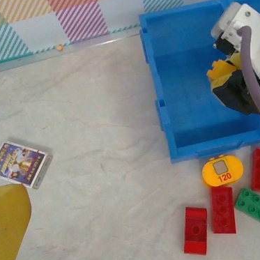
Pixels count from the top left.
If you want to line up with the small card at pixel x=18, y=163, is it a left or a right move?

Left

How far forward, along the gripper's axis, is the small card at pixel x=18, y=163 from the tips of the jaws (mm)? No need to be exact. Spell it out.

Two hundred ninety-one millimetres

